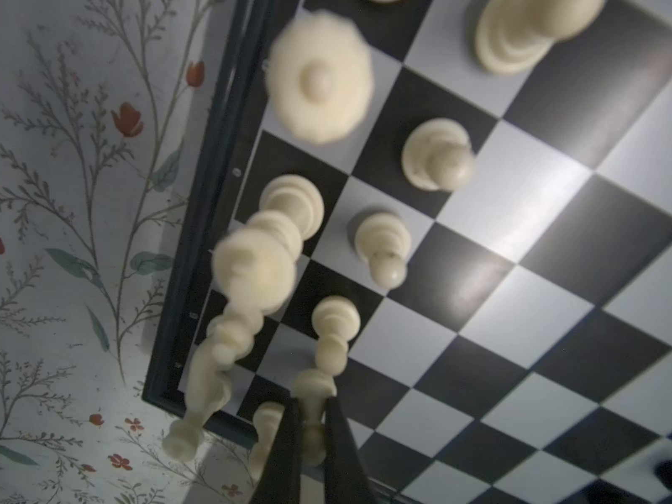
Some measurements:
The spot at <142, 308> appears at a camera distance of 12.9 centimeters.
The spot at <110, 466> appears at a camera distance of 18.3 centimeters.
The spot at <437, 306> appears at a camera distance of 9.5 centimeters.
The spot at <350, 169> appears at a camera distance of 8.0 centimeters.
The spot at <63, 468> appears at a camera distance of 18.9 centimeters.
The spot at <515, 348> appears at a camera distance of 9.9 centimeters.
